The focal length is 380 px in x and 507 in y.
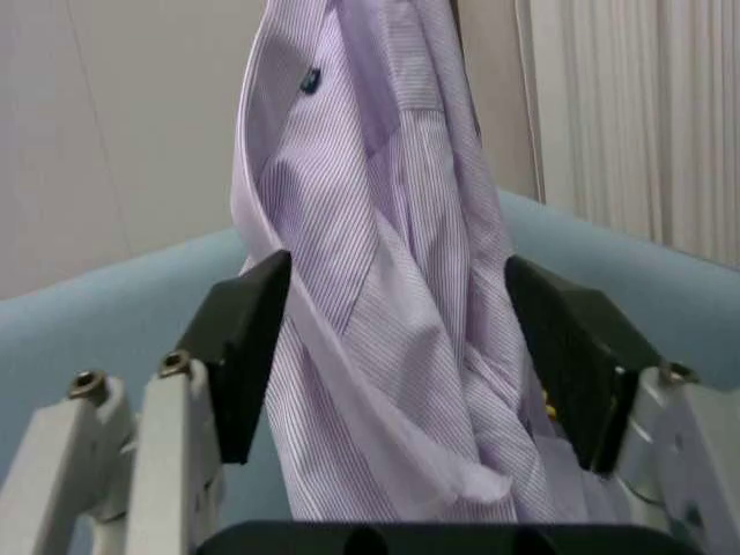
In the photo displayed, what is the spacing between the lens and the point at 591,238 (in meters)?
0.55

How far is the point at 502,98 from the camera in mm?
1106

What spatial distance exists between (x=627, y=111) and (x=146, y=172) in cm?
111.1

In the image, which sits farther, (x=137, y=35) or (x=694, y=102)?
(x=694, y=102)

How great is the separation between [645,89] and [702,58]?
0.12m

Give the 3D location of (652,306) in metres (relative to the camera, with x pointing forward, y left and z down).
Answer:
(0.487, -0.377, 0.027)

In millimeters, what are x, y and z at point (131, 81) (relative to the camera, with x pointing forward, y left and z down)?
(572, 365, -231)

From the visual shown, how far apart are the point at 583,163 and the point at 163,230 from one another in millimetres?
1091

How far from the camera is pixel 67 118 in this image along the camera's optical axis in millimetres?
540

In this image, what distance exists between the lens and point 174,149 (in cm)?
61.6

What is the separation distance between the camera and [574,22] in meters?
1.00

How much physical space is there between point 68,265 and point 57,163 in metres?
0.11

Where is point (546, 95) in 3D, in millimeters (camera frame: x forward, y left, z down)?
(1117, -541, -417)

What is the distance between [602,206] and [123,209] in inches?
45.93

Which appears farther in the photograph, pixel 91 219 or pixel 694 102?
pixel 694 102

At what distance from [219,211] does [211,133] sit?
0.330ft

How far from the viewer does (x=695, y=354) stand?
0.46 m

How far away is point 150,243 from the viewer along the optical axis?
0.62m

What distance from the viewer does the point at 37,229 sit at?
530mm

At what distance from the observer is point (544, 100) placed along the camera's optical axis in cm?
113.1
